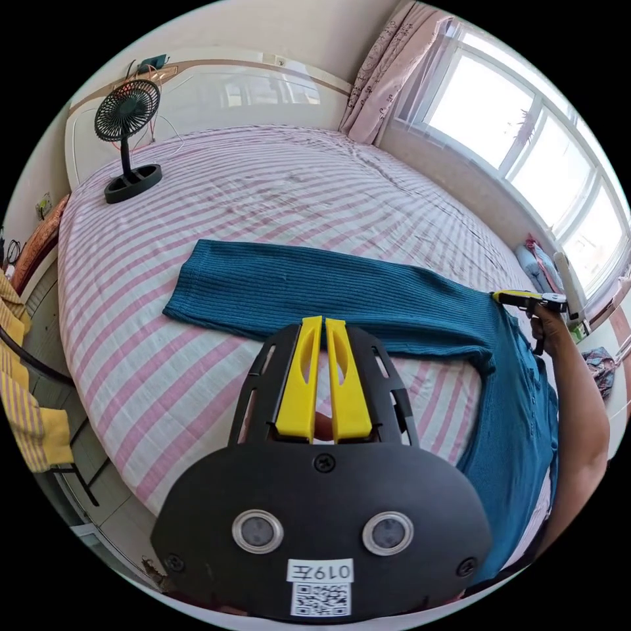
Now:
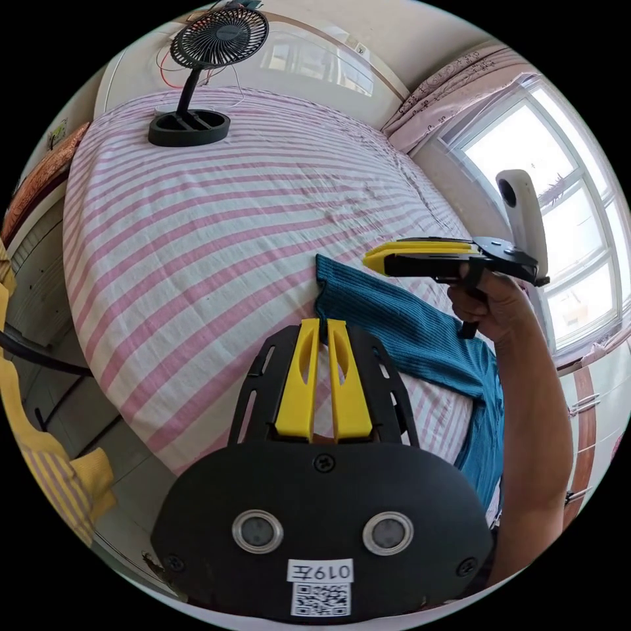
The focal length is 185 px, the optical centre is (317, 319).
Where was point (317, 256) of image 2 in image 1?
[197, 242]
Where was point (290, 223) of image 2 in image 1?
[185, 226]
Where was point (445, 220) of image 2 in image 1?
[419, 189]
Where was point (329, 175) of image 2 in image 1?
[243, 178]
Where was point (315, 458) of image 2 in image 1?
on the gripper
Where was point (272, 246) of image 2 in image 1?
[160, 247]
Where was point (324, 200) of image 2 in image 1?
[228, 199]
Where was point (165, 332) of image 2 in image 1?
[87, 315]
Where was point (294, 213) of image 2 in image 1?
[192, 218]
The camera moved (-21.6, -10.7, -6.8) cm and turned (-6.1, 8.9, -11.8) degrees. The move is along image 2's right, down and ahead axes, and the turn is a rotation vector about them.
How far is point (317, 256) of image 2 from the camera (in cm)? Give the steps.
In image 1: (197, 242)
Lens distortion: too large to triangulate
Depth ≈ 28.8 cm
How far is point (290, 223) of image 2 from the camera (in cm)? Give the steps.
In image 1: (185, 226)
Lens distortion: too large to triangulate
Depth ≈ 29.3 cm
